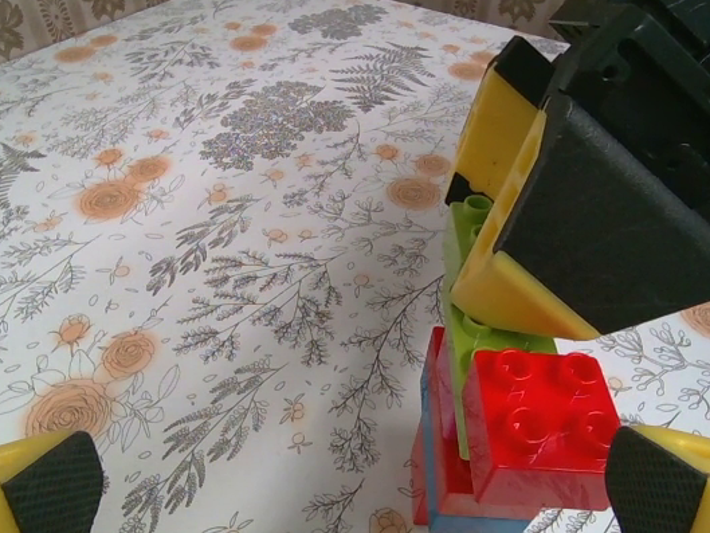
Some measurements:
point column 375, row 466 depth estimate: 0.241 metres
point column 117, row 326 z-depth: 0.290 metres
measured depth of point column 404, row 98: 0.487 metres
camera depth of point column 432, row 204: 0.377 metres
depth reading for point column 273, row 465: 0.239 metres
point column 626, row 250 camera depth: 0.120 metres
point column 404, row 98 ↔ point column 626, row 250 distance: 0.398 metres
